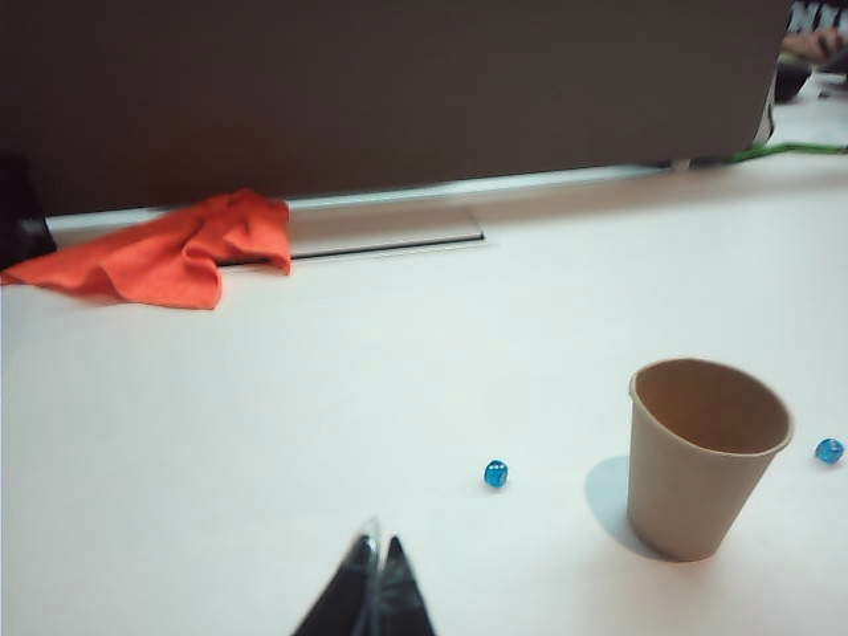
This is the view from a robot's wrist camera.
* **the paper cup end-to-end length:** 10.8 centimeters
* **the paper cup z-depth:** 27.8 centimeters
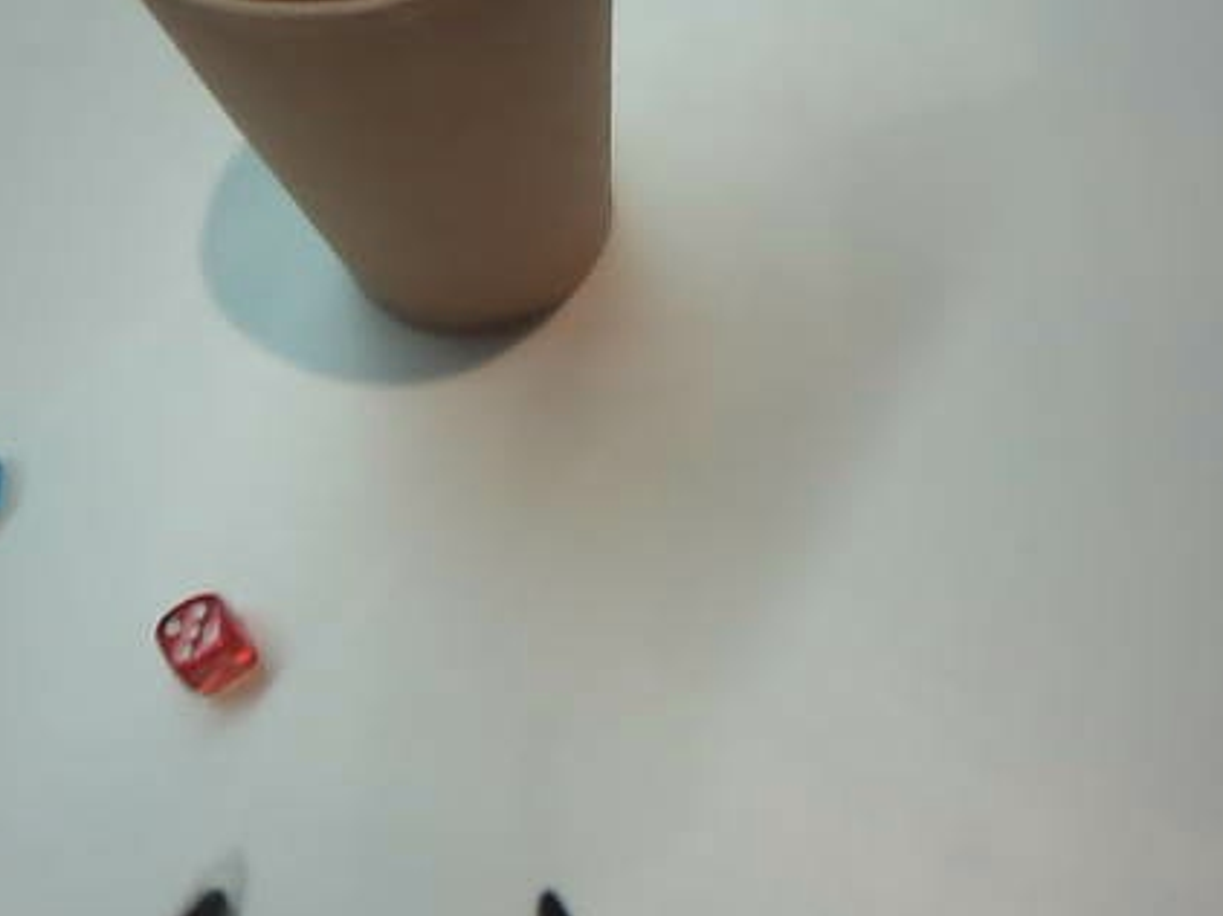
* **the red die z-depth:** 21.0 centimeters
